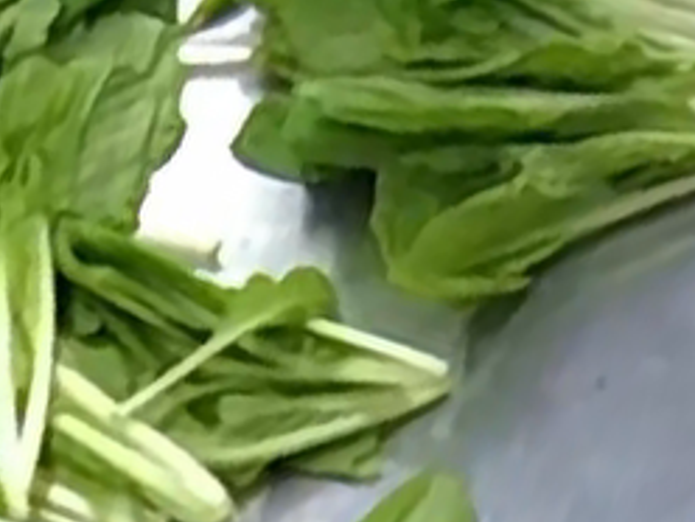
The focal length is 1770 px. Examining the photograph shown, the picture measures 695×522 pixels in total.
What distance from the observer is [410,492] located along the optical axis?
20.70 inches

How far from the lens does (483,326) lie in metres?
0.576

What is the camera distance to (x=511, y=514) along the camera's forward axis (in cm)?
52.8

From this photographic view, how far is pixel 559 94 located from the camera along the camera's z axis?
59.7cm

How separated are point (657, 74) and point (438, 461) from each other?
0.523ft

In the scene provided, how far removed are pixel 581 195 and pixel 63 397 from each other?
184 mm

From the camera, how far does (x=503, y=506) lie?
0.530 metres

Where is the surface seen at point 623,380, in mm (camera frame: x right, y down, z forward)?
(85, 36, 563)

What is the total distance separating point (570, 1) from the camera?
628 millimetres

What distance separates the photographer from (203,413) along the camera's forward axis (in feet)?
1.731

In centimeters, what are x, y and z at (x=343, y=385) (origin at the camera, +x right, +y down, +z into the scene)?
(-0.2, 3.7, 53.8)

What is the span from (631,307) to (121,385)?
0.173 metres

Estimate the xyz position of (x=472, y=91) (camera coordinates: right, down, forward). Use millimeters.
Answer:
(41, -56, 582)

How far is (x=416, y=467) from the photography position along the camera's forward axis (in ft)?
1.791

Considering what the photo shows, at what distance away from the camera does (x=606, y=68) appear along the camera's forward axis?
1.968 feet
